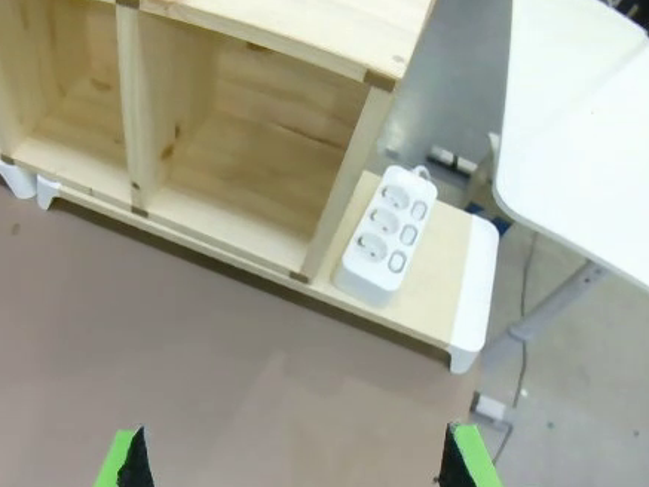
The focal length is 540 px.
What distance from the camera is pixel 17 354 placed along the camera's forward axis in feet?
1.650

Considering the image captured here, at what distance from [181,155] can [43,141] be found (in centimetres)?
17.3

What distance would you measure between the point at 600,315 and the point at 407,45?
195.7cm

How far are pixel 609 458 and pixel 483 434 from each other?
0.543m

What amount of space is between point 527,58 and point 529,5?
0.319 metres

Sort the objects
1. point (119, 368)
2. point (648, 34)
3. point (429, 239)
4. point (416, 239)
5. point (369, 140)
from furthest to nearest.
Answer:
point (648, 34), point (429, 239), point (416, 239), point (119, 368), point (369, 140)

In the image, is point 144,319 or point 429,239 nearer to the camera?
point 144,319

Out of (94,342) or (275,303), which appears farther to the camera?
(275,303)

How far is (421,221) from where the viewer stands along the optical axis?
2.026ft

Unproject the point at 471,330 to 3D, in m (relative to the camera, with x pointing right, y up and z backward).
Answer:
(0.169, -0.097, -0.593)

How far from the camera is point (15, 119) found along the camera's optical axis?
0.538 metres

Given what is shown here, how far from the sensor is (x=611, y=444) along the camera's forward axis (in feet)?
5.406

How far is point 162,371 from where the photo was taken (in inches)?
21.13

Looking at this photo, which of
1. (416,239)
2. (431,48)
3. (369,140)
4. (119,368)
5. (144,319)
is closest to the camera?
(369,140)

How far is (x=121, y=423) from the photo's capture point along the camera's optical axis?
495 mm

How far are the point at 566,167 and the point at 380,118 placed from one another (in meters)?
0.684

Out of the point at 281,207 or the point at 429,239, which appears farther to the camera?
the point at 429,239

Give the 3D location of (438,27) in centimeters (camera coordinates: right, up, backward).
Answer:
(68.6, 128.2, -296.8)

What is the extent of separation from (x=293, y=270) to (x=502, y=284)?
151.3 centimetres

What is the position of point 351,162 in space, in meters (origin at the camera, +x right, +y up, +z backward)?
(0.021, 0.064, -0.420)

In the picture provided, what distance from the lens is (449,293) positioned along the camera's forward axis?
616mm

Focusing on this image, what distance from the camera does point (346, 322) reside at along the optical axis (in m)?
0.621

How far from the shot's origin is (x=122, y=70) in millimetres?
411
